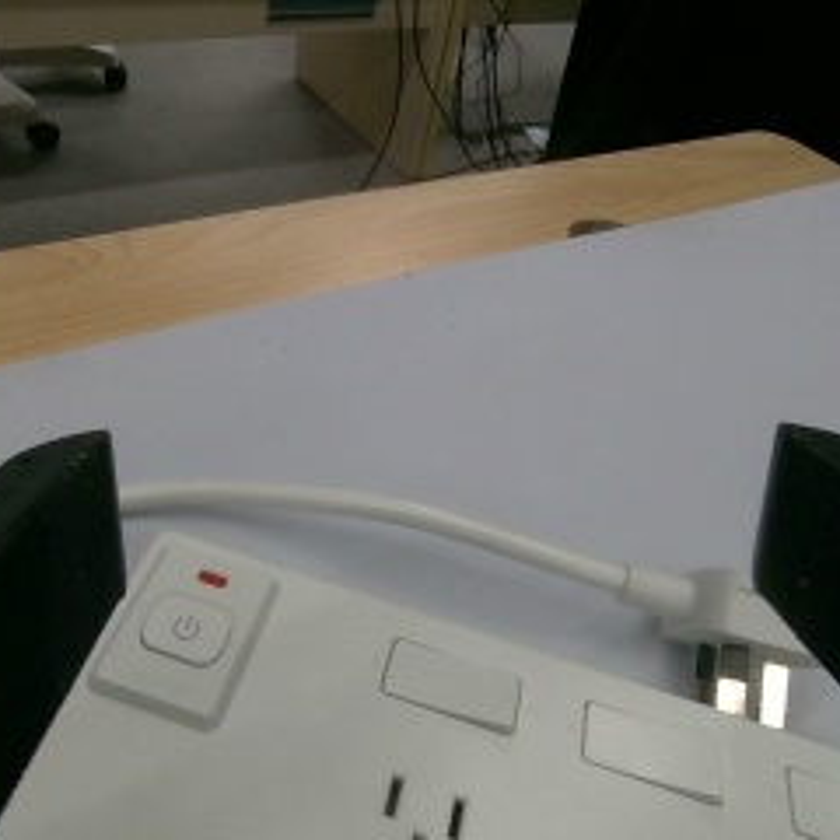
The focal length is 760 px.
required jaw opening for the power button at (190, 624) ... 1.7 centimeters
